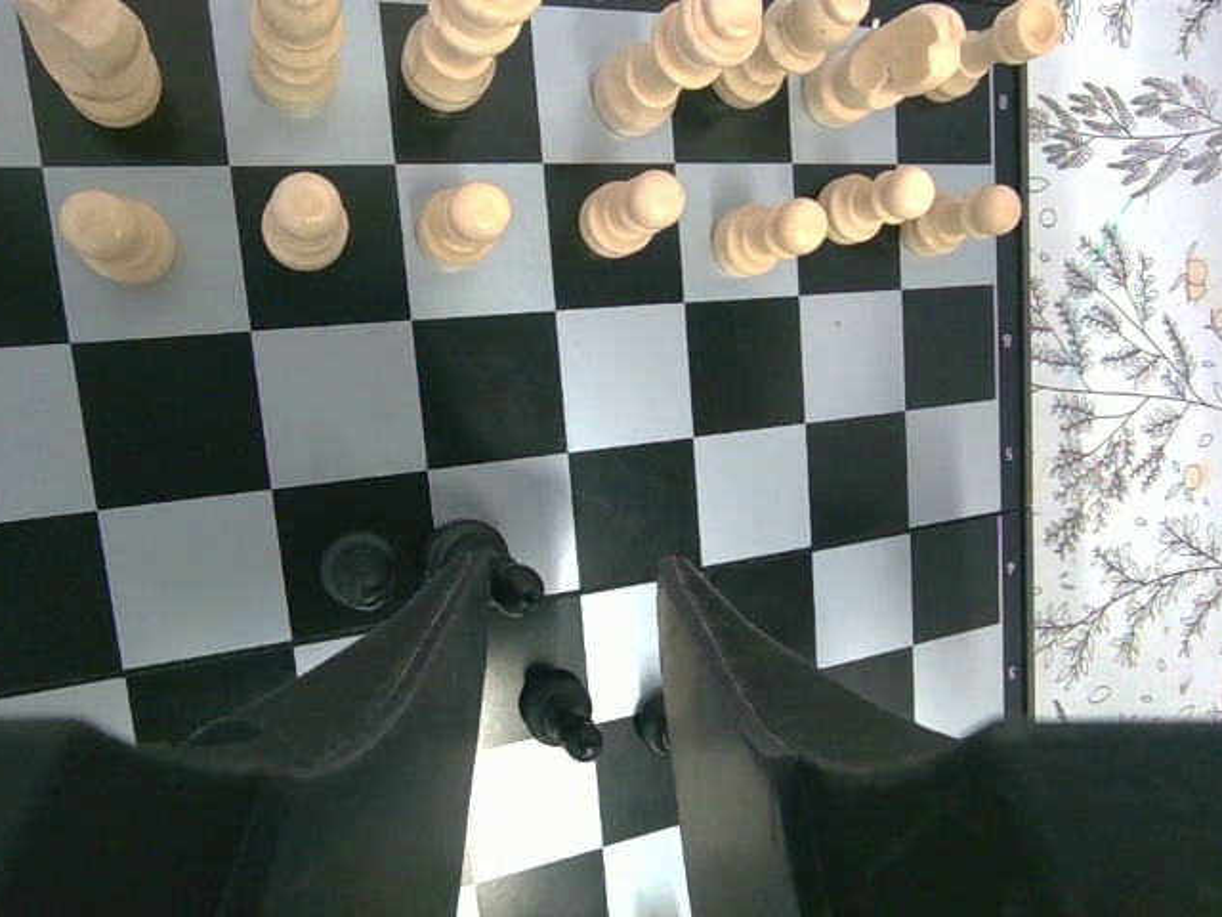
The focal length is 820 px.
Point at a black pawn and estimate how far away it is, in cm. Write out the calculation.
Pixel: (552, 702)
Endpoints: (530, 729), (590, 699)
Apparent size = √((590 - 530)² + (729 - 699)²) = 67 px
True size ≈ 1.5 cm
Depth = focal length × true size / apparent size = 820 × 1.5 / 67 = 18.4 cm
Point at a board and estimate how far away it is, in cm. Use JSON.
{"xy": [92, 453], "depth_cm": 15.4}
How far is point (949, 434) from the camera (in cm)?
22.3
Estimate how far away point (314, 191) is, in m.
0.137
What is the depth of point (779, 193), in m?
0.198
